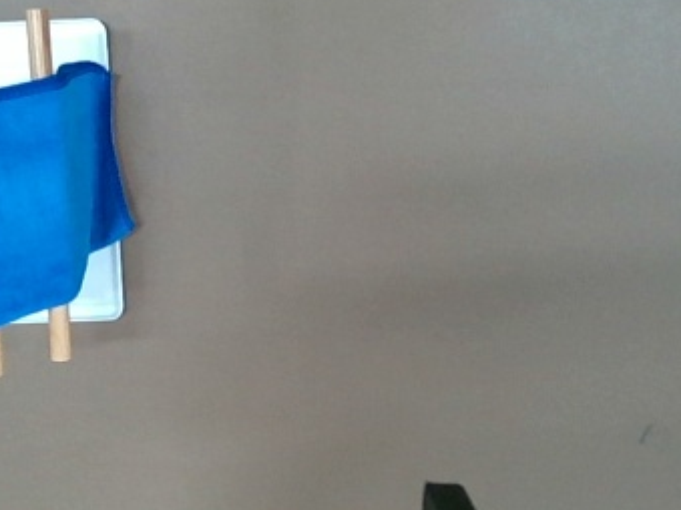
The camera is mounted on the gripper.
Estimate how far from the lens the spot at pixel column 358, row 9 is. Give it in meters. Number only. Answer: 0.61
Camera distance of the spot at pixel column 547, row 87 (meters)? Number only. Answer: 0.64
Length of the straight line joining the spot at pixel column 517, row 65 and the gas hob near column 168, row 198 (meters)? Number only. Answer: Not in view
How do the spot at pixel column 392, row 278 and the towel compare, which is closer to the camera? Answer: towel
